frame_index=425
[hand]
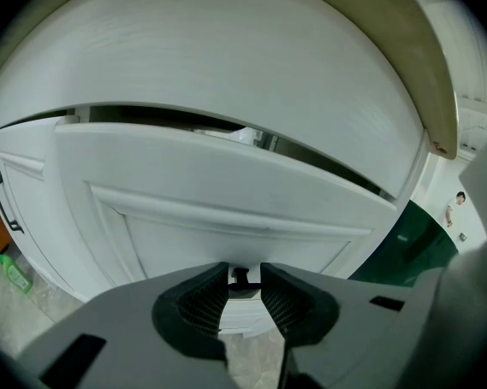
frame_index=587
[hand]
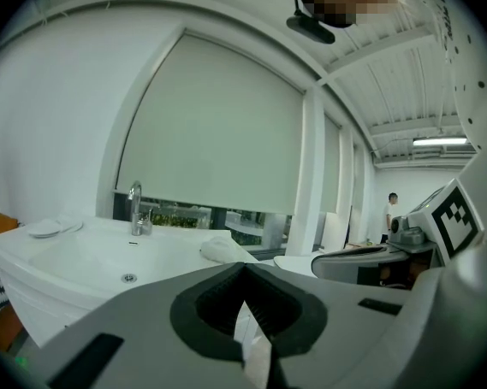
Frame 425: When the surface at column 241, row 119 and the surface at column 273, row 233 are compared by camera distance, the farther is the surface at column 273, row 233.
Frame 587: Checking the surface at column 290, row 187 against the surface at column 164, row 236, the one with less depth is the surface at column 164, row 236.
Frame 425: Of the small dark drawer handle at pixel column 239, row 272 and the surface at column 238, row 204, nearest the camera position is the surface at column 238, row 204.
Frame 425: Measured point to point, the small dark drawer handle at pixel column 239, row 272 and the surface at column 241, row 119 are 5 inches apart.
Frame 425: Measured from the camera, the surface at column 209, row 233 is 3 inches away.
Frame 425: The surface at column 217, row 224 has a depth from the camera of 3 inches.
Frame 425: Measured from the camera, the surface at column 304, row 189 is 3 inches away.
